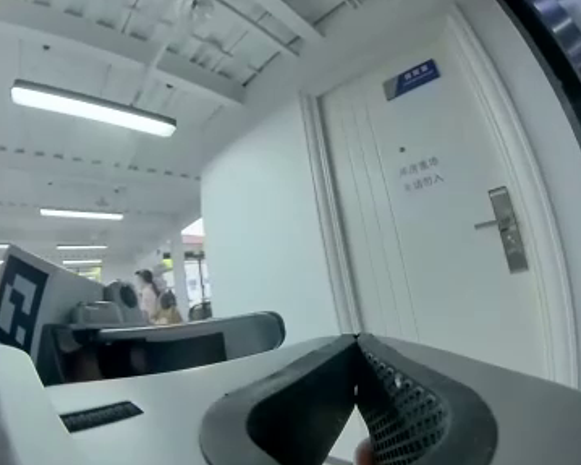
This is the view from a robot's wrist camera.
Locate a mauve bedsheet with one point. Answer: I don't see any mauve bedsheet in this image.
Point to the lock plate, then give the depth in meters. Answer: (508, 229), 0.7 metres
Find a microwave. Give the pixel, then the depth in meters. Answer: I don't see a microwave.
